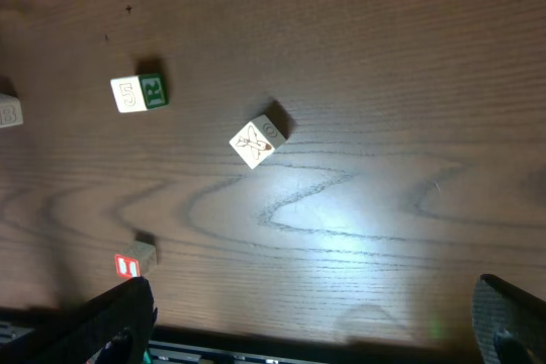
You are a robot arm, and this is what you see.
### From the camera's perspective, if the gripper moves sideways to knock the red-bordered block at 126,264 aside, is the gripper side closest to the red-bordered block at 126,264 its right or left?
left

### To measure how far the red-bordered block at 126,264 is from the gripper, holding the tape's zero end at the gripper, which way would the tape run as seen from the camera, right or left?
left

